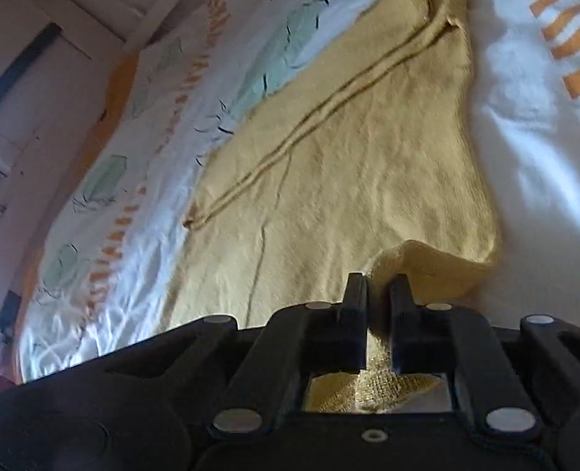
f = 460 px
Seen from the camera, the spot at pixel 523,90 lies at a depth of 214 millimetres.
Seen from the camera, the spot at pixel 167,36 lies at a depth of 1492 millimetres.
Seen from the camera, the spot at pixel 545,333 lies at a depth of 78 millimetres.
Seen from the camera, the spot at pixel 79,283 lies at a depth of 869 millimetres.
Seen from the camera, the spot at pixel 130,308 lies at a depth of 593 millimetres.
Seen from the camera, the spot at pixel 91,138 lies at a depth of 1398 millimetres.
